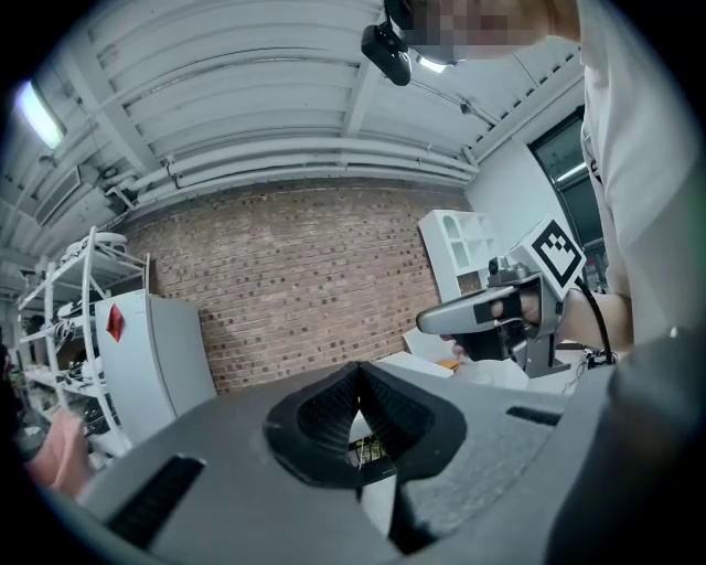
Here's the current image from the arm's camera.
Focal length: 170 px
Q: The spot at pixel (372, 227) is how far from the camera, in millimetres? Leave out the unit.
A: 1626
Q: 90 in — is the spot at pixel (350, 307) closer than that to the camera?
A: yep
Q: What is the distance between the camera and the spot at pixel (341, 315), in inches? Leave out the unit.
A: 54.1
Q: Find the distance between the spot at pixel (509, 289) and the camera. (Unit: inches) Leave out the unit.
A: 5.1
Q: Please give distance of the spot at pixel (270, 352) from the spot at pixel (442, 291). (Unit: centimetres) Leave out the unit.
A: 166.6
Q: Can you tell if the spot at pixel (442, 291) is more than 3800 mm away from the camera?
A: nope
